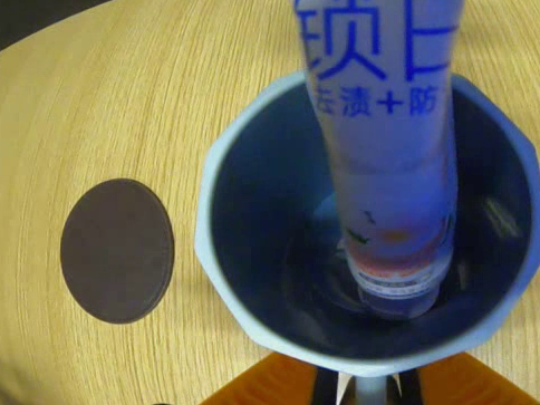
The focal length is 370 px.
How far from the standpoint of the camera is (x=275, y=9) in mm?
235

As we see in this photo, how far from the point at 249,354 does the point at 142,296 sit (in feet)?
0.254

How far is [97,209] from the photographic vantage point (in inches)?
9.25

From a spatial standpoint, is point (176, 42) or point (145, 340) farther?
point (176, 42)

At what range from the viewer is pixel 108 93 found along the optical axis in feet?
0.867

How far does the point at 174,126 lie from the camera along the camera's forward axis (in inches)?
9.15

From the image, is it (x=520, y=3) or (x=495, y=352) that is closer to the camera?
(x=495, y=352)

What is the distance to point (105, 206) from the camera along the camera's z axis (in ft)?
0.764

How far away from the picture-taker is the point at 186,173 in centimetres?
22.0

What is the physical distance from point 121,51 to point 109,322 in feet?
0.803

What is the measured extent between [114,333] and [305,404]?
0.174m

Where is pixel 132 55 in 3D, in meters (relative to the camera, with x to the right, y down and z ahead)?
(-0.126, -0.136, 0.268)

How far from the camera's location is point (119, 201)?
0.752ft

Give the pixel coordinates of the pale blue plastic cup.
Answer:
[225,256]

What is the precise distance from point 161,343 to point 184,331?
0.84 inches

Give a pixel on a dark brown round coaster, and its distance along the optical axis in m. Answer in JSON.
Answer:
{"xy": [117, 251], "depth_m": 0.221}

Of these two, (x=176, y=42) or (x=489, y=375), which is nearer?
(x=489, y=375)

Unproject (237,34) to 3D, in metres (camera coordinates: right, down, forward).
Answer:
(-0.031, -0.139, 0.239)

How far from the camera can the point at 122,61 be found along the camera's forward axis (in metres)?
0.270
